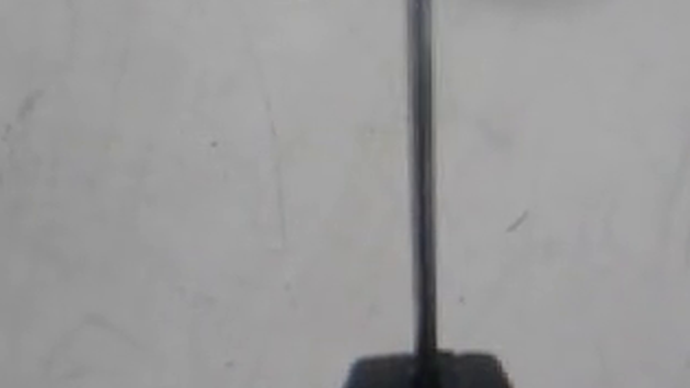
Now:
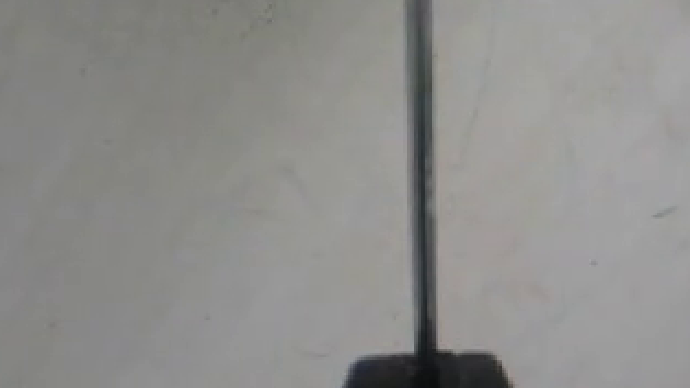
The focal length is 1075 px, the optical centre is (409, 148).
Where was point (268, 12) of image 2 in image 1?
[10, 160]
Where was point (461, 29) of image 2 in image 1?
[230, 108]
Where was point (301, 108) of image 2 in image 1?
[85, 249]
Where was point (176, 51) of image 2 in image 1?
out of view
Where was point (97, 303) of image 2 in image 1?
out of view
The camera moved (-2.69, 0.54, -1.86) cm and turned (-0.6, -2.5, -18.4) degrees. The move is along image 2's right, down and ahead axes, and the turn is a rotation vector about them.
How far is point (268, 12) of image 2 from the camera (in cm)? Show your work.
In image 1: (10, 160)
Lens distortion: small
Without the rotation = (10, 160) rotated by (0.6, 2.5, 18.4) degrees = (80, 31)
Disparity in x = 80 - 268 = -188 px
Pixels from centre = 80 - 409 = -329 px
Depth = (focal length * move right - pixels from centre * move ahead) / disparity = (1075 * (-2.69) - (-329) * (-1.86)) / (-188) = (-2891.75 - 611.94) / (-188) = -3503.69 / (-188) = 18.6 cm
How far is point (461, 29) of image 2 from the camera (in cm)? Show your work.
In image 1: (230, 108)
Lens distortion: small
Without the rotation = (230, 108) rotated by (0.6, 2.5, 18.4) degrees = (300, 50)
Disparity in x = 300 - 461 = -161 px
Pixels from centre = 300 - 409 = -109 px
Depth = (focal length * move right - pixels from centre * move ahead) / disparity = (1075 * (-2.69) - (-109) * (-1.86)) / (-161) = (-2891.75 - 202.74) / (-161) = -3094.49 / (-161) = 19.2 cm
